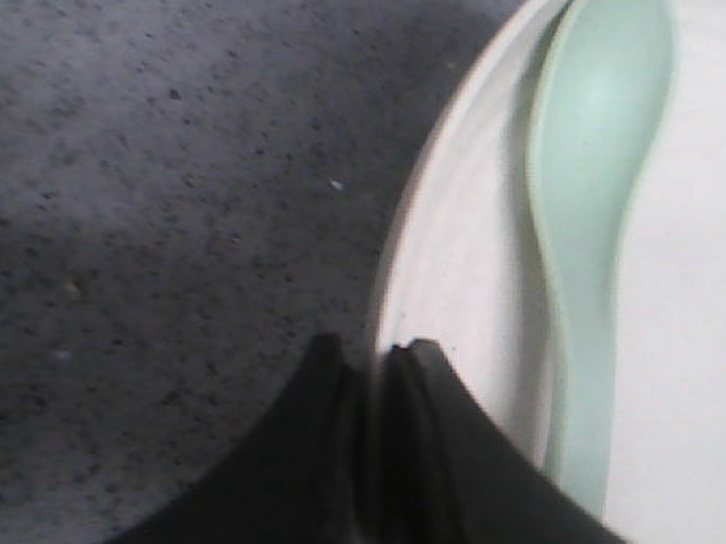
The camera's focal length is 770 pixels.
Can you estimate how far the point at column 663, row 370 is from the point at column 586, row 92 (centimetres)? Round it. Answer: They're about 7 centimetres apart.
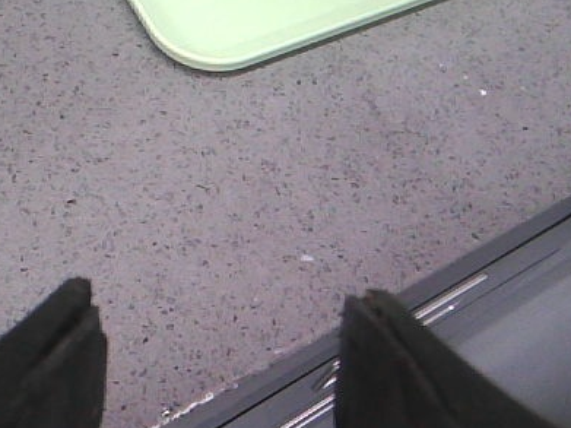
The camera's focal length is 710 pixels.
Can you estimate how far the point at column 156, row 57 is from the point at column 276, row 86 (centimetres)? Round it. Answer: They're about 6 centimetres apart.
